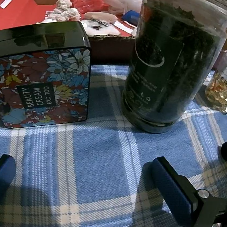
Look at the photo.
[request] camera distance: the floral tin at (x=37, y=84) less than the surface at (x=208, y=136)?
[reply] Yes
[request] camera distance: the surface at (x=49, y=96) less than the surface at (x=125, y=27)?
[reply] Yes
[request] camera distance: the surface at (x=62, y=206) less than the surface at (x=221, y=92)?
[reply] Yes
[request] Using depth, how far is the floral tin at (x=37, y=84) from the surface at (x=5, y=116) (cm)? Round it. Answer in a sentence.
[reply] The distance of the floral tin at (x=37, y=84) from the surface at (x=5, y=116) is about 4 cm.
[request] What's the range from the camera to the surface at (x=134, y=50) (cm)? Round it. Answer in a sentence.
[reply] Seen from the camera, the surface at (x=134, y=50) lies at a depth of 10 cm.
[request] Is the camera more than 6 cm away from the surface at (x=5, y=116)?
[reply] Yes
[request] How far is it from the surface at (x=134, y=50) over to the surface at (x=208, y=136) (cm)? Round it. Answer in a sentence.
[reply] Measured in 3D, the distance from the surface at (x=134, y=50) to the surface at (x=208, y=136) is 11 cm.
